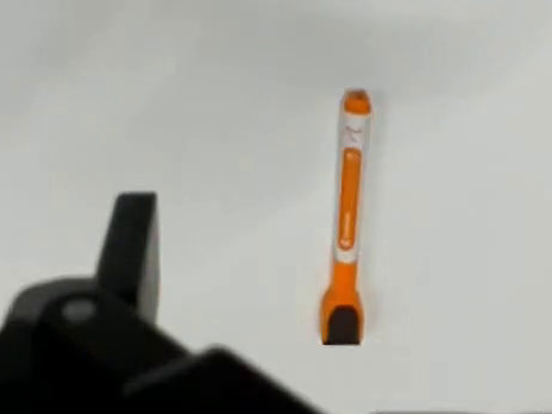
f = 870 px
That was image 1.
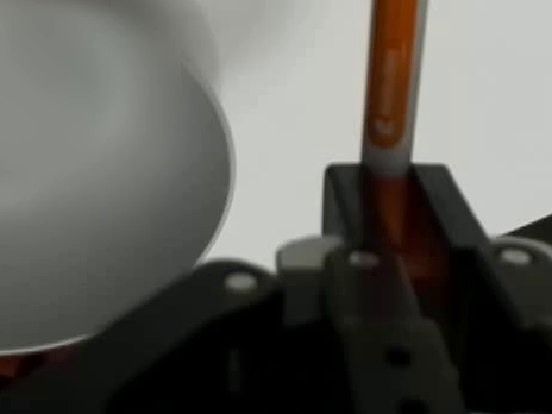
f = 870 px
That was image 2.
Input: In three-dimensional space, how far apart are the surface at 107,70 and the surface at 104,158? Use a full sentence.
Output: The estimated distance from the surface at 104,158 to the surface at 107,70 is 42 millimetres.
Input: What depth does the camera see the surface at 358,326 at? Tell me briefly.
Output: The camera depth at the surface at 358,326 is 106 millimetres.
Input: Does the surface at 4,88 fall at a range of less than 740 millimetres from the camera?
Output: Yes
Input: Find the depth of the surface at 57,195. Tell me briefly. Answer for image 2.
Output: The surface at 57,195 is at a depth of 382 millimetres.
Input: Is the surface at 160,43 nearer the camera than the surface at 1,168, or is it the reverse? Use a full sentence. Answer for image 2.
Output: Looking at the surface at 160,43 and the surface at 1,168, the camera sits closer to the surface at 160,43.
